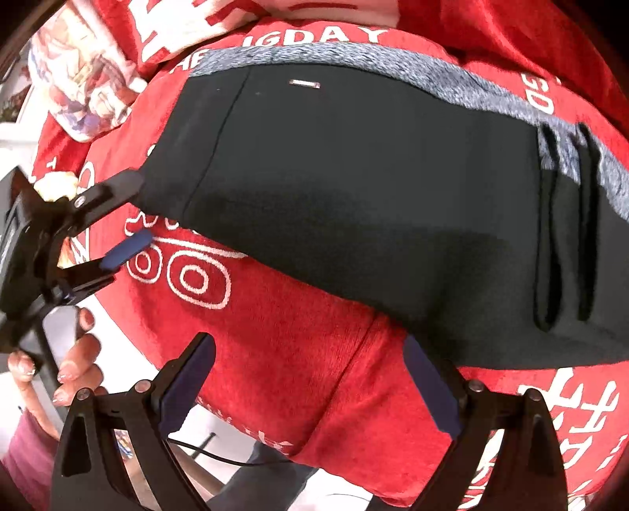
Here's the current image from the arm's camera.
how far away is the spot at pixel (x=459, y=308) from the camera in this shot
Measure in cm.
Roughly 12.8 centimeters.
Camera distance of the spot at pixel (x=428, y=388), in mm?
I'd say 86 millimeters.
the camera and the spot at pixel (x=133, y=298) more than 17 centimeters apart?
Yep
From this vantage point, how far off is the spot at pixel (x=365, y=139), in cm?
Approximately 14.0 centimeters.
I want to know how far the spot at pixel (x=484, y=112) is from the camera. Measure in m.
0.118 meters from the camera.
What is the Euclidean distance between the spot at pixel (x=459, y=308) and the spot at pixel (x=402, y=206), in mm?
Around 72 millimeters.
